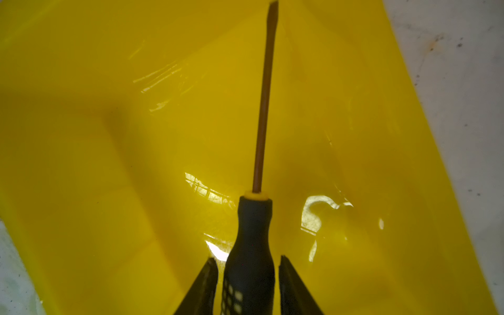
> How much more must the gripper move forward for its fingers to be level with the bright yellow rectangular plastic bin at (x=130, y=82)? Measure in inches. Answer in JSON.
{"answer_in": 3.1}
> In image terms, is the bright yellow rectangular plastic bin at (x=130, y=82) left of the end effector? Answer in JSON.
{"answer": true}
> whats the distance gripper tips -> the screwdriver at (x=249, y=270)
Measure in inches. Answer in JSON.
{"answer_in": 0.9}
